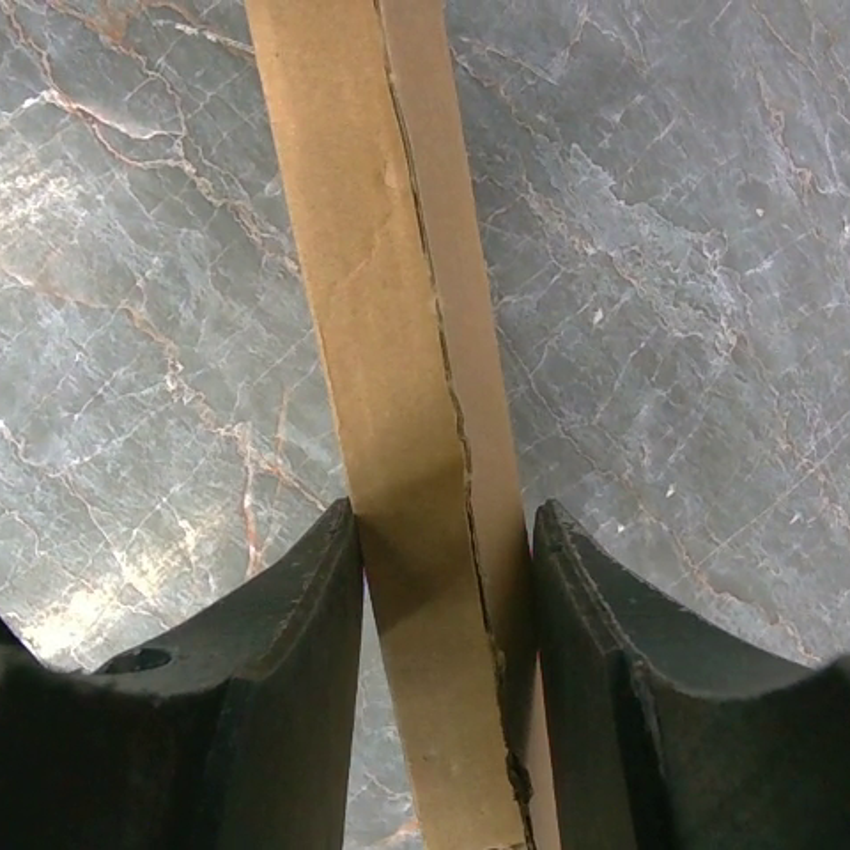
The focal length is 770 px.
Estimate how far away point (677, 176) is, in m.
0.275
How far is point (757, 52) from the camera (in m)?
0.274
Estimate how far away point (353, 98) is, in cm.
11.7
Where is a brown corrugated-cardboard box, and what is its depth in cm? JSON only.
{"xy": [355, 57], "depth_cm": 11.5}
